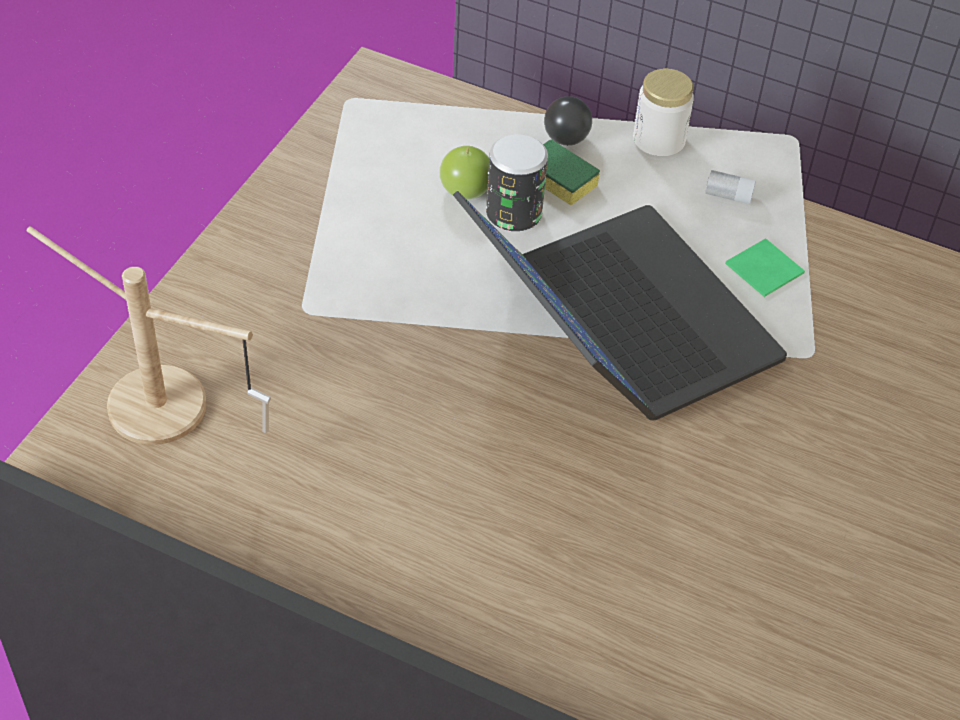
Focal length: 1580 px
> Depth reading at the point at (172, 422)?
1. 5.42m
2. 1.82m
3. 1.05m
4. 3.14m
2
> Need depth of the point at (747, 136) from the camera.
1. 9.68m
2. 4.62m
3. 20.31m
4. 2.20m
4
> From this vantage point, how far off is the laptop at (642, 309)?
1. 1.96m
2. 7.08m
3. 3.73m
1
